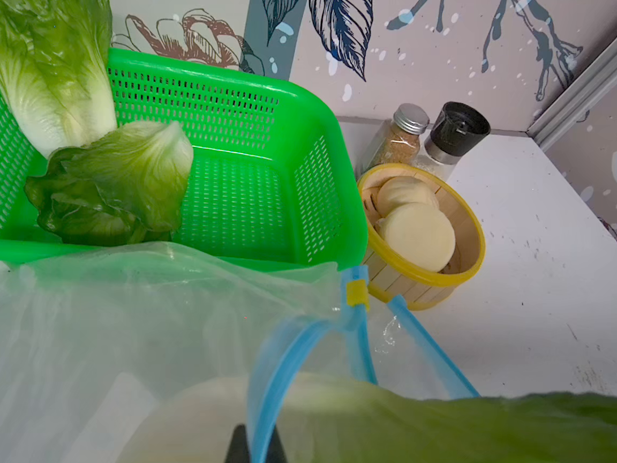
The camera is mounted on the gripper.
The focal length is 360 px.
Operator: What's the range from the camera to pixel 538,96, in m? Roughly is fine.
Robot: 0.82
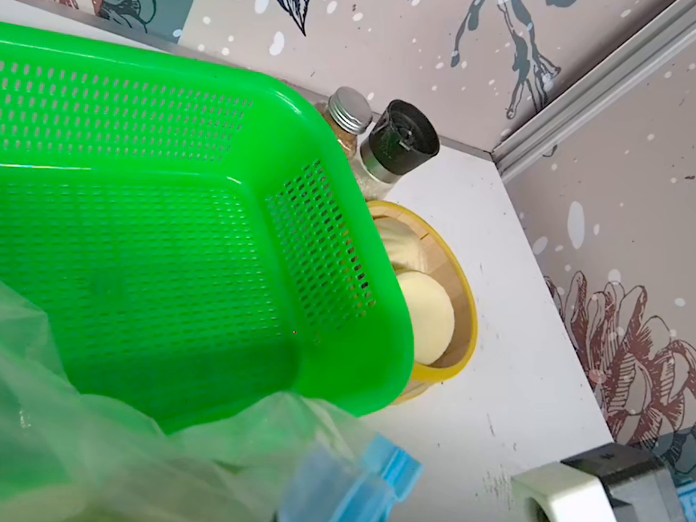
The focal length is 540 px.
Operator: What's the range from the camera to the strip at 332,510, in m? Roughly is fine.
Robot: 0.09
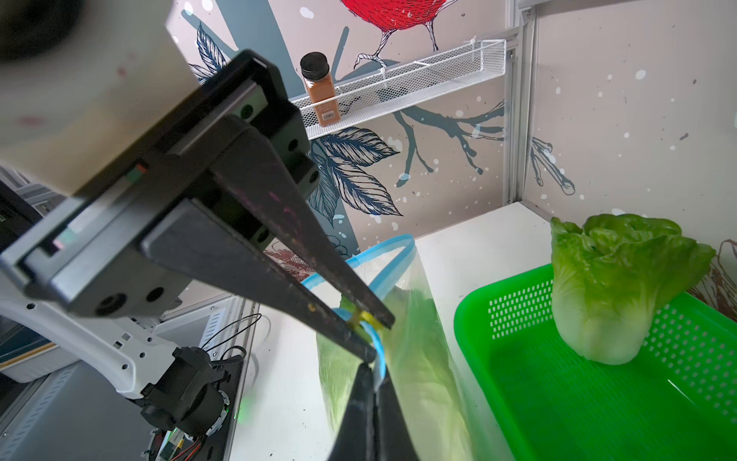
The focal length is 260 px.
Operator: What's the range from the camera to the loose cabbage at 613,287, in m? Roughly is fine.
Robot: 0.29
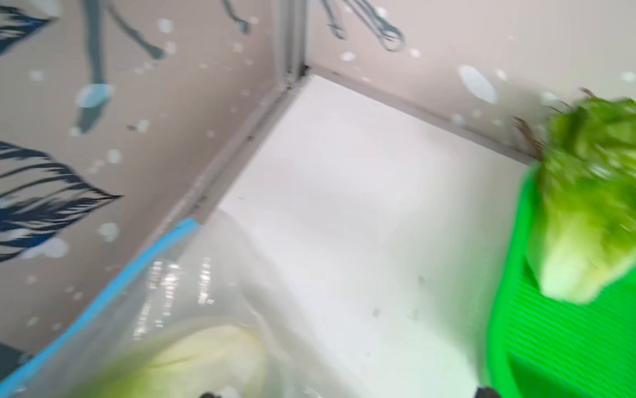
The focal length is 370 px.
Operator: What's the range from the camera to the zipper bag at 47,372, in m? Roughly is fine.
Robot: 0.26
